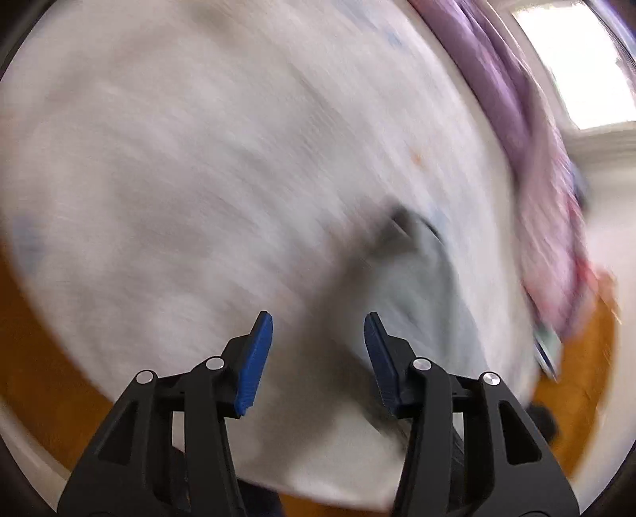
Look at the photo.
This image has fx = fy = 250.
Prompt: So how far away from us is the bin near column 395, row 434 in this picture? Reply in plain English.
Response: I can't spot any bin.

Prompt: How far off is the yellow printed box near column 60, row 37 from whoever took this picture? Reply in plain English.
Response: I can't tell, because I don't see any yellow printed box.

Prompt: Depth of the bed sheet near column 199, row 179 from the viewer? Reply in plain English.
Response: About 173 mm from the camera.

